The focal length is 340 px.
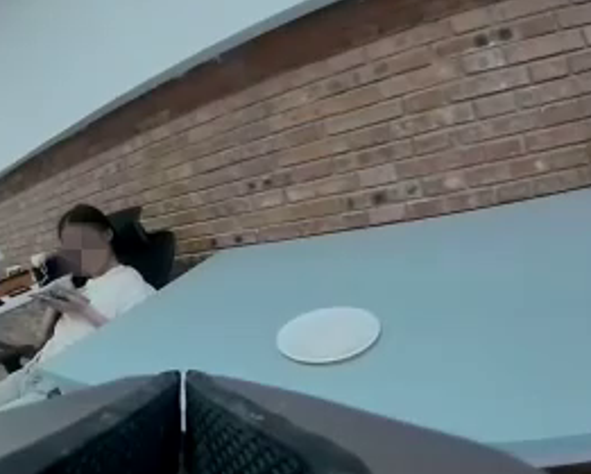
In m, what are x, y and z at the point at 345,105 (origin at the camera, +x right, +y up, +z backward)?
(0.162, 0.387, -1.011)

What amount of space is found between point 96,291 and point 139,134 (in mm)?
668

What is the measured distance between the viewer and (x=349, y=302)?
648 mm

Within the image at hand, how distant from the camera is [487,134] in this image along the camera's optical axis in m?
0.925

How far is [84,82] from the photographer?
1.098 metres

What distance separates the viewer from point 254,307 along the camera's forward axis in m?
0.713

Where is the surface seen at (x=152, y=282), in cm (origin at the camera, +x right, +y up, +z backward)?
(-47.9, -16.5, -110.2)

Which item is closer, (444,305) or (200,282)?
(444,305)

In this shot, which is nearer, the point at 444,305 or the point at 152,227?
the point at 444,305

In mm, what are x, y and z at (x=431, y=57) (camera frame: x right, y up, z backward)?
(403, 481, -905)

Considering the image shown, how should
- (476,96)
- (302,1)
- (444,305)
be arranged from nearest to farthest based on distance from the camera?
(444,305)
(302,1)
(476,96)

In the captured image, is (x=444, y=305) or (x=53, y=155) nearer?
(x=444, y=305)

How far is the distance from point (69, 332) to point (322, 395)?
2.814 feet

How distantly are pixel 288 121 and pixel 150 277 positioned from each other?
0.704m

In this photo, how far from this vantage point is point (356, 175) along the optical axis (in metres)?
1.062

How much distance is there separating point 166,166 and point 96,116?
15.26 inches

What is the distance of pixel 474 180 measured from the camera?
0.970m

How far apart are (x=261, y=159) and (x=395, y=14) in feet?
1.988

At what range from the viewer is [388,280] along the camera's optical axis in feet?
2.322

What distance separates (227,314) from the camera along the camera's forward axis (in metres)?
0.709

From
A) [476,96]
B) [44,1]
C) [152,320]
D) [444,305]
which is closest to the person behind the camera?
[444,305]

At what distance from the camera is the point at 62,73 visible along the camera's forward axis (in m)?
1.118

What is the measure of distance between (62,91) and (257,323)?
4.254ft
